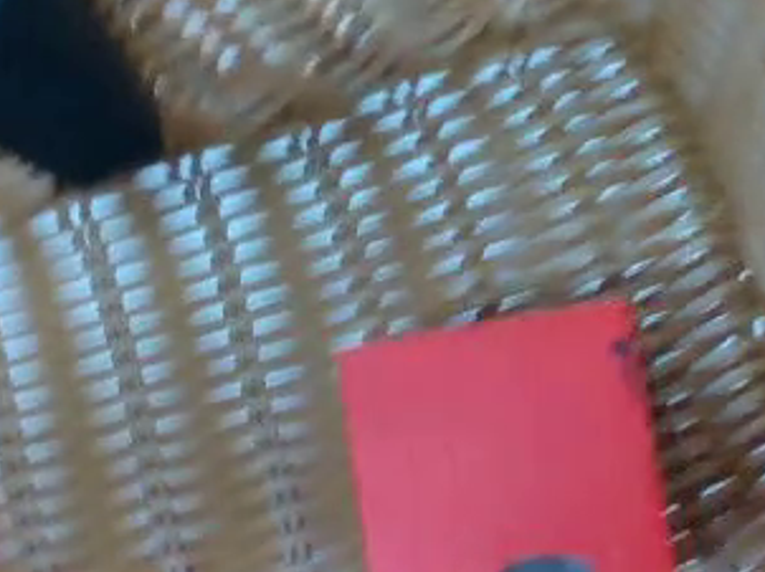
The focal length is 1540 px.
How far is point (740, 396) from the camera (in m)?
0.412
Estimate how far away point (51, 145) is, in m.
0.313
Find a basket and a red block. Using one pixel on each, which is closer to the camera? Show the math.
Basket: pixel (520, 41), depth ≈ 43.3 cm
Red block: pixel (500, 434), depth ≈ 29.2 cm
Depths: 29.2 < 43.3
Closer: red block
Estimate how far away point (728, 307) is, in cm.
41.8
